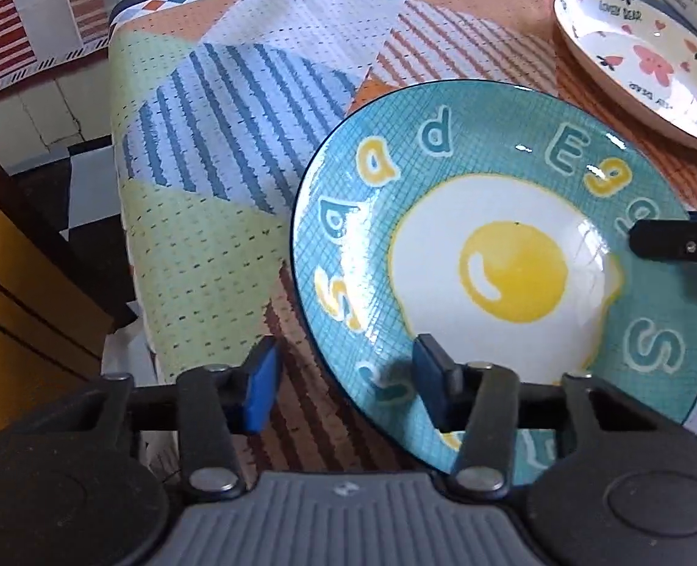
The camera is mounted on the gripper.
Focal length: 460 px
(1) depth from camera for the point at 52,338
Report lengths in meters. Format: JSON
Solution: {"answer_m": 0.352}
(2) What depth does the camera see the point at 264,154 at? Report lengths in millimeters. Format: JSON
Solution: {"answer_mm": 224}
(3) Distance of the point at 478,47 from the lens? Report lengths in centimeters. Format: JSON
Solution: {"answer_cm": 28.5}
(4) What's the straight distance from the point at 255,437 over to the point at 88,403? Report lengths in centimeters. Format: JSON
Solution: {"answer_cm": 8.3}
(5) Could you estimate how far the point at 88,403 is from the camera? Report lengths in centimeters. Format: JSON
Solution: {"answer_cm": 8.2}
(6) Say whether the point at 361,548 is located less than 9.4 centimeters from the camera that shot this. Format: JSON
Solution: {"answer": true}
